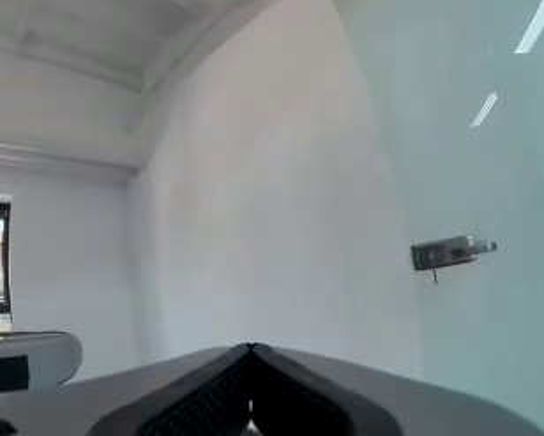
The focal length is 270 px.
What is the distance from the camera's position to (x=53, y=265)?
1.724m

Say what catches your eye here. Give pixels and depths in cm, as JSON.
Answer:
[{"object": "handle", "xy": [454, 253], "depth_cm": 69.3}]

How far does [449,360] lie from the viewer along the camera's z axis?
0.697m

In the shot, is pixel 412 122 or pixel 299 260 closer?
pixel 412 122

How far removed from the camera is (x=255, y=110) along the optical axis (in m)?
1.376

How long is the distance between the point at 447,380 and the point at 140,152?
99.85 inches

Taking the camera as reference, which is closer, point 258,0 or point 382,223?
point 382,223

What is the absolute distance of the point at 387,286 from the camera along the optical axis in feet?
3.098

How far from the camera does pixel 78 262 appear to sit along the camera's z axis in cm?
188.5

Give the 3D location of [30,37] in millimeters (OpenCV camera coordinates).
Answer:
(-2152, -1646, 1582)

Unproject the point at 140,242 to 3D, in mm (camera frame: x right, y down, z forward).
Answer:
(-1108, 212, 2090)

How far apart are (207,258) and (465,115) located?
1.415 m

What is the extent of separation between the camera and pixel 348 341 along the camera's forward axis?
1.015m

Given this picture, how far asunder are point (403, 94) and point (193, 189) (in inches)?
51.40

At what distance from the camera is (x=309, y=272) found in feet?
3.758

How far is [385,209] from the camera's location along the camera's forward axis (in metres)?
0.978

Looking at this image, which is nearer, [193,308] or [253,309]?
[253,309]

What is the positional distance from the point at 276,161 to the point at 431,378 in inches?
42.77
